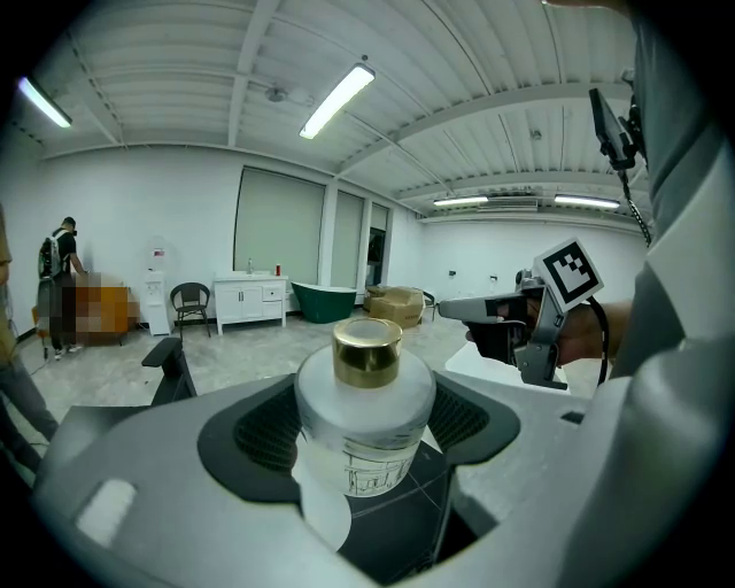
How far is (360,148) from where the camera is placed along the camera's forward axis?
2374 millimetres

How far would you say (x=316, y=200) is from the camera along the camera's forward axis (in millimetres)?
3197

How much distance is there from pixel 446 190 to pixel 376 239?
2.094 meters

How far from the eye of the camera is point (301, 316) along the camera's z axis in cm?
318.6

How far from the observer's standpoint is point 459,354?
107.0 centimetres

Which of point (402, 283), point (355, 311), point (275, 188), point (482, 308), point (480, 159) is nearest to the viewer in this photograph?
point (482, 308)

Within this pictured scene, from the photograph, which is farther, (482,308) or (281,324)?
(281,324)

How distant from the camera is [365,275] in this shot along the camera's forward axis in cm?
462.3

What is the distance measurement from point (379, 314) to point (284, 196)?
276.7cm

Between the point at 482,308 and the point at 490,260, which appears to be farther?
the point at 490,260

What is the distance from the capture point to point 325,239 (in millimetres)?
3401

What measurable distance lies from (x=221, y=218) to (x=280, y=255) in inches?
47.08

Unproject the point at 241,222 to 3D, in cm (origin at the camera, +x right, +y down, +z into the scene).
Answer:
(-207.0, -114.8, 238.7)

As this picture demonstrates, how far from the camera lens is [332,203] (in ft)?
10.928

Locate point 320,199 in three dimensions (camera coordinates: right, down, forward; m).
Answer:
(-0.948, -1.902, 3.255)

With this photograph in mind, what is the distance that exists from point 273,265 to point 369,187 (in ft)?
8.560

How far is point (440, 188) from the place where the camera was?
3.219 meters

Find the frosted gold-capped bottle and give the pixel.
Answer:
(365, 404)
